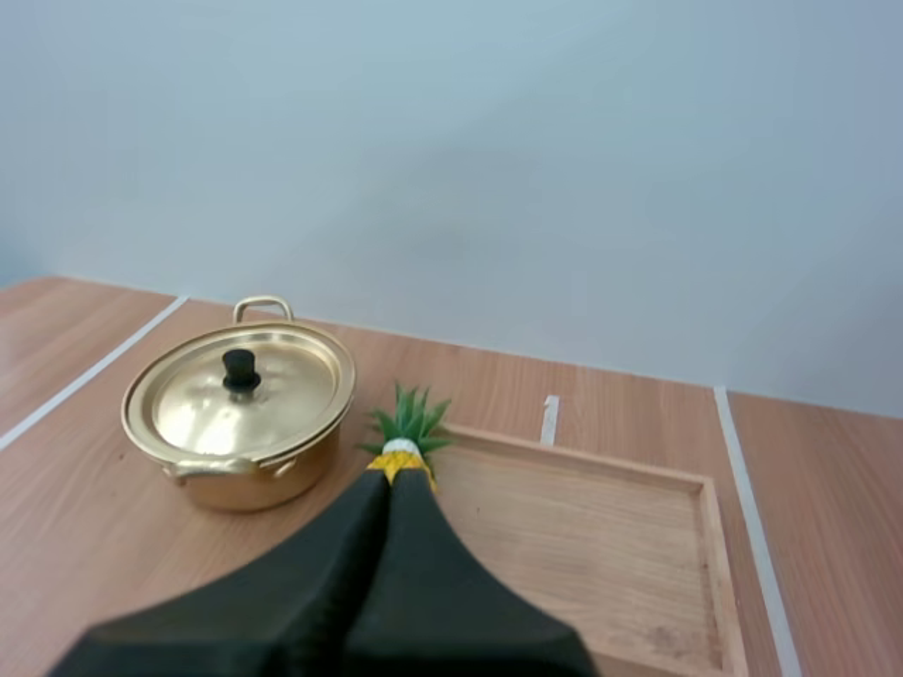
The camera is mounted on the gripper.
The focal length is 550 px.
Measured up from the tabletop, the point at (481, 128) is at 9 inches.
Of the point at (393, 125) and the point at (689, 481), the point at (689, 481) is lower.
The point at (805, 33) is 12 inches above the tabletop.
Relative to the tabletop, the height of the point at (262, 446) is 3 inches.
